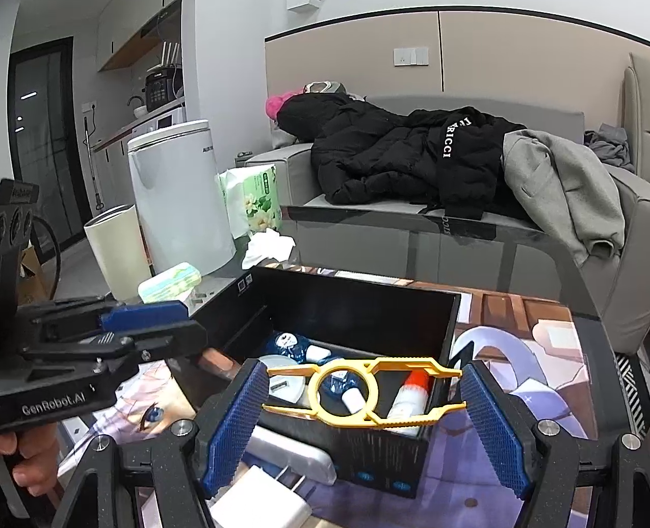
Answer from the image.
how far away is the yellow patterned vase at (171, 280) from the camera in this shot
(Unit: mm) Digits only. Not found
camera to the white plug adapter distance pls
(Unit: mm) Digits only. 120
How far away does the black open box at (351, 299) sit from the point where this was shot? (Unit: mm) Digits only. 240
